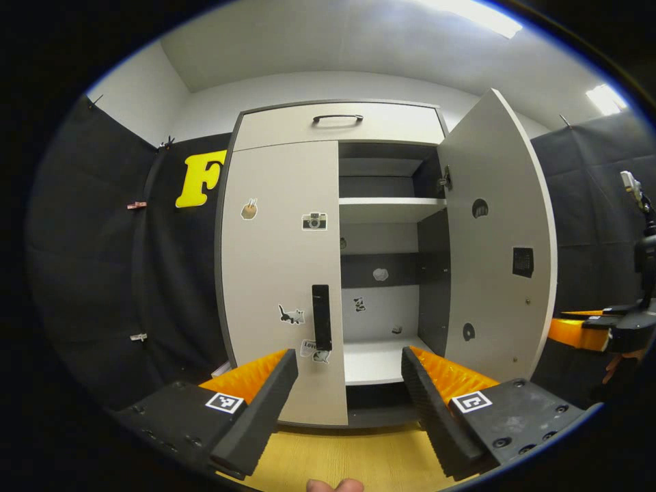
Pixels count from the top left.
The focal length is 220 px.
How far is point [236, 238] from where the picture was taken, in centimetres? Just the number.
43.6
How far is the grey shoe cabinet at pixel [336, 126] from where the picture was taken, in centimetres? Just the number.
44.9
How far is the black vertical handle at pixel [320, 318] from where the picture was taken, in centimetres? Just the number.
37.7
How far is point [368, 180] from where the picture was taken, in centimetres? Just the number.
73.3
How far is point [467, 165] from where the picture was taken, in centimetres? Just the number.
30.0
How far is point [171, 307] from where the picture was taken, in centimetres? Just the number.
81.8
